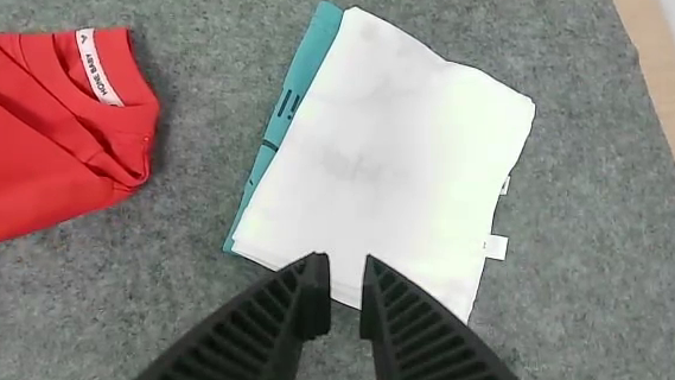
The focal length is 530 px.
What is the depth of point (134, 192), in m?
0.311
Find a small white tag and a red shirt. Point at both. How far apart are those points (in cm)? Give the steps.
Small white tag: pixel (102, 89), depth: about 30.2 cm
Red shirt: pixel (65, 105), depth: about 29.5 cm
Difference across the image: about 1.9 cm
Depth difference = 30.2 - 29.5 = 0.7 cm
Total distance = sqrt(difference across the image^2 + depth difference^2) = sqrt(1.9^2 + 0.7^2) = 2.0 cm
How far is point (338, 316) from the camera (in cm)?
32.5
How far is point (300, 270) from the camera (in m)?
0.128
